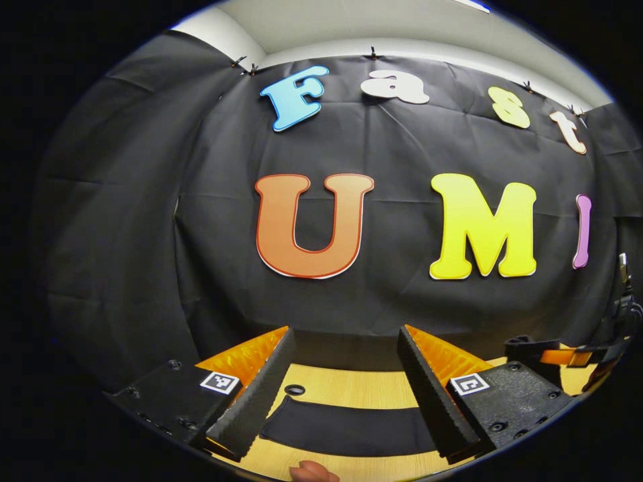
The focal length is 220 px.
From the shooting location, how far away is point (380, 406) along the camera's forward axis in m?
0.367

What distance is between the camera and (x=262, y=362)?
0.306 ft

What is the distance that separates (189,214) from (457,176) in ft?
2.533

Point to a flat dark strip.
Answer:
[347, 434]

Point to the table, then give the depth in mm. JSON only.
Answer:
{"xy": [354, 388], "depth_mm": 457}

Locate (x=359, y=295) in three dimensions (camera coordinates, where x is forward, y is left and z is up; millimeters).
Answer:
(487, -88, -147)

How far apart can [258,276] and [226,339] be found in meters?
0.283

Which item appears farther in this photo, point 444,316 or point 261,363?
point 444,316

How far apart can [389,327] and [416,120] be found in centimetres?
67.9

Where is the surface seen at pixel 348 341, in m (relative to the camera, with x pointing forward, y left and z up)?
(0.483, -0.061, -0.286)

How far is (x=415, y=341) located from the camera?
0.352ft

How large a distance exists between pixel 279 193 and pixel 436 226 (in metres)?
0.416

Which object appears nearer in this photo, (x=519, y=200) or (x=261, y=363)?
(x=261, y=363)

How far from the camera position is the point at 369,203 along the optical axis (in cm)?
51.0

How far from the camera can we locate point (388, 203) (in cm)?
50.2

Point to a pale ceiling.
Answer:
[354,27]

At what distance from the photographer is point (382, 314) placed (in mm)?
471

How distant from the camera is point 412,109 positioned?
0.524 metres

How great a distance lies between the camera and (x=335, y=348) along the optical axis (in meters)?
0.494
